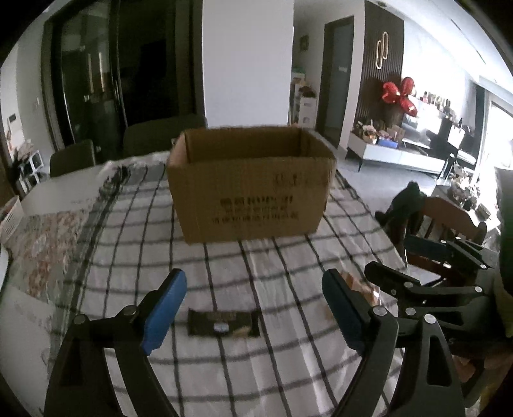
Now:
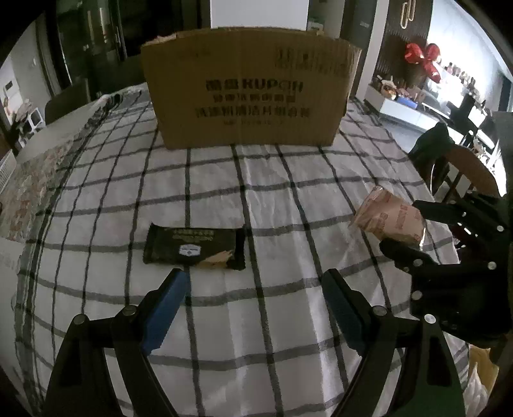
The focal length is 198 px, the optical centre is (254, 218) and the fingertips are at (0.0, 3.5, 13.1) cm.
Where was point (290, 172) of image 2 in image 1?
[285, 262]
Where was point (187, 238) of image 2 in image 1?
[218, 319]
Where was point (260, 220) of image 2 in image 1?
[266, 302]
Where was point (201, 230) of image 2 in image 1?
[227, 313]
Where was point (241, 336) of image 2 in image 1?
[261, 377]
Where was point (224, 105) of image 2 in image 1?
[234, 216]
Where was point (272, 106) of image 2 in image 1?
[270, 214]
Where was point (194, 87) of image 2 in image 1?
[210, 203]
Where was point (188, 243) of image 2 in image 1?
[219, 322]
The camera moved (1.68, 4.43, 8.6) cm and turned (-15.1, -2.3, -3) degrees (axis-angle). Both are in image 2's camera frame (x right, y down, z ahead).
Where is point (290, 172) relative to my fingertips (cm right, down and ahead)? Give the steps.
In image 1: (285, 262)
Lens distortion: too large to triangulate
Depth by eye ≈ 22.0 cm
Right of the camera ≈ 4.2 cm
Down from the camera ≈ -5.3 cm
Offset = (right, down, depth) − fingertips = (4.2, -5.3, 22.0) − (0.0, 3.5, 13.1) = (4.2, -8.8, 8.9) cm
Between the fingers? no
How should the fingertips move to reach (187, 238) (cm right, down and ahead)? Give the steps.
In image 1: (218, 319)
Lens distortion: too large to triangulate
Depth by eye ≈ 16.1 cm
Right of the camera ≈ -5.7 cm
Down from the camera ≈ 1.7 cm
Offset = (right, down, depth) − fingertips = (-5.7, 1.7, 16.1) − (0.0, 3.5, 13.1) = (-5.7, -1.8, 3.0) cm
Between the fingers? no
